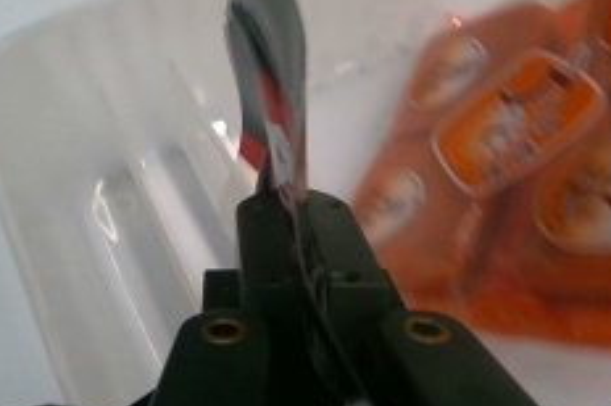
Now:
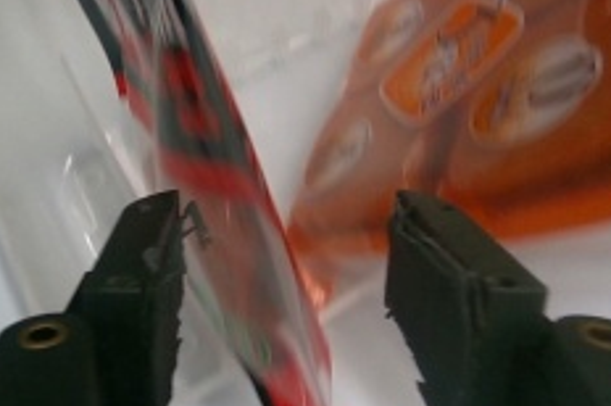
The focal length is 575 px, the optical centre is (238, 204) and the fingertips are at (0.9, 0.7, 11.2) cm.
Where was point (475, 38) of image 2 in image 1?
[545, 106]
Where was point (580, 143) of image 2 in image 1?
out of view
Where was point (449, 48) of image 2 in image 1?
[513, 110]
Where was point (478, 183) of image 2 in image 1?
[545, 283]
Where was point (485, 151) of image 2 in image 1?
[554, 248]
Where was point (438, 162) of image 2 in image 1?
[498, 245]
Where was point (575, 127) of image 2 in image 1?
out of view
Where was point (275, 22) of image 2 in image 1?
[323, 46]
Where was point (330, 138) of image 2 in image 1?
[374, 186]
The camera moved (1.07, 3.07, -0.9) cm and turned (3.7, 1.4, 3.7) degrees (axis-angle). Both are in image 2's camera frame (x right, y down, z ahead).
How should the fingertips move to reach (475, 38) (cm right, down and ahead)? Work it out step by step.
Same point in image 1: (545, 106)
Lens distortion: small
Without the rotation = (545, 106) rotated by (-3.7, -1.4, -3.7) degrees = (519, 126)
Shift in y = 126 − 38 = 88 px
Pixels from centre = 126 − 204 = -78 px
Depth = (focal length × move down − pixels from centre × move ahead) / shift = (575 × 3.07 − (-78) × (-0.9)) / 88 = (1765.25 − 70.2) / 88 = 1695.05 / 88 = 19.3 cm
Right of the camera = (x − centre x) × depth / focal length = (475 − 238) × 19.3 / 575 = 8.0 cm
Down from the camera = (y − centre y) × depth / focal length = (38 − 204) × 19.3 / 575 = -5.6 cm
Offset = (right, down, depth) − fingertips = (8.0, -5.6, 19.3) − (0.9, 0.7, 11.2) = (7.1, -6.3, 8.1) cm
Would the fingertips close on that exact spot? no
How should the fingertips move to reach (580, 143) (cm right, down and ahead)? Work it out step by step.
Same point in image 1: out of view, so can't triangulate
Depth by eye ≈ 13.4 cm
Right of the camera = (x − centre x) × depth / focal length = (580 − 238) × 13.4 / 575 = 8.0 cm
Down from the camera = (y − centre y) × depth / focal length = (143 − 204) × 13.4 / 575 = -1.4 cm
Offset = (right, down, depth) − fingertips = (8.0, -1.4, 13.4) − (0.9, 0.7, 11.2) = (7.1, -2.1, 2.2) cm
Would the fingertips close on that exact spot? no
